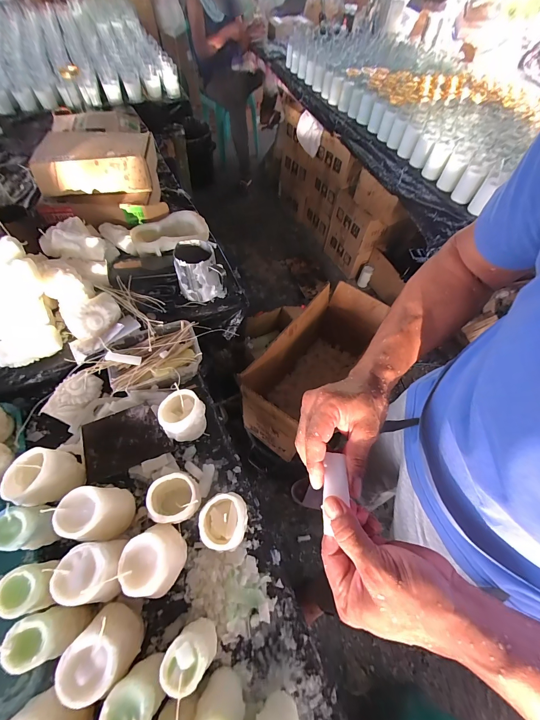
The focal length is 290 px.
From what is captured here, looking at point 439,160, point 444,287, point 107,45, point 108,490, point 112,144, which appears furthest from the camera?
point 107,45

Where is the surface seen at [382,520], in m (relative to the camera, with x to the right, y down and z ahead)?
(0.427, 0.610, 1.111)

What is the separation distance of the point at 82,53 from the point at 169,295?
3.963ft

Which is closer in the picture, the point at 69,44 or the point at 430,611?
the point at 430,611

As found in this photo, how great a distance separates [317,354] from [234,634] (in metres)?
0.769

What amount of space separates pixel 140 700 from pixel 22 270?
62.9 centimetres

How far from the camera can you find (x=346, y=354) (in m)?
0.989

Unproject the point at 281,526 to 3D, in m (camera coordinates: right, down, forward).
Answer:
(0.041, 0.606, 1.064)

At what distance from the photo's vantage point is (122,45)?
121.1 centimetres

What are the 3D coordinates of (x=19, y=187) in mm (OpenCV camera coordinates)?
(-736, -505, 859)

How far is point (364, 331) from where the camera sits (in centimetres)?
92.9

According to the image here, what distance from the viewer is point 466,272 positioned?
361 millimetres

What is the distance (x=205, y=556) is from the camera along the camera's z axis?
0.454 m

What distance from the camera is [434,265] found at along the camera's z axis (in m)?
0.381

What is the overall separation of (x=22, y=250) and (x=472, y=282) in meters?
0.747

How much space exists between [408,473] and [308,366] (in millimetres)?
561

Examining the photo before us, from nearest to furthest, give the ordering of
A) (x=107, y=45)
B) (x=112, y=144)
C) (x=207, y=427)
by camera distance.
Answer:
(x=207, y=427)
(x=112, y=144)
(x=107, y=45)

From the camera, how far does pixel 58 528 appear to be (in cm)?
38.2

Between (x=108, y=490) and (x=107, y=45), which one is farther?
(x=107, y=45)

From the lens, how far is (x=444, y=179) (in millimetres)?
1038

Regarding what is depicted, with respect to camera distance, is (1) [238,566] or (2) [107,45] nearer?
(1) [238,566]

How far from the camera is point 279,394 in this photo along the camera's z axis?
923 millimetres

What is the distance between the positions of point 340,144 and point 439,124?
0.495 meters
